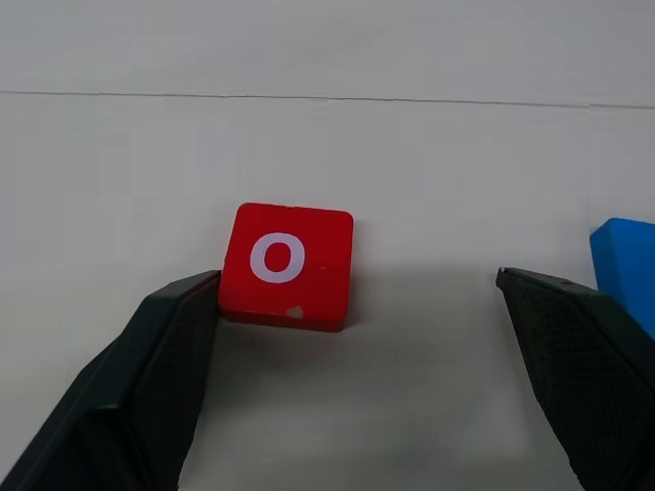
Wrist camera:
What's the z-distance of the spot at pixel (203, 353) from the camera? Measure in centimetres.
8.0 cm.
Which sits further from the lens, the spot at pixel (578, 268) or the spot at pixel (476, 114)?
The spot at pixel (476, 114).
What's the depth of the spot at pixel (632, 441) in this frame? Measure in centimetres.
6.0 cm.
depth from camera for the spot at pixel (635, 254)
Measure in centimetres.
10.3 cm.
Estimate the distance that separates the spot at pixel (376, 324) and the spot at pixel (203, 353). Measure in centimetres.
4.3 cm.
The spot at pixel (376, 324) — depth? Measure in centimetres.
10.2 cm.
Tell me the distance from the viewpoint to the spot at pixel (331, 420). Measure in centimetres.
9.0 cm.
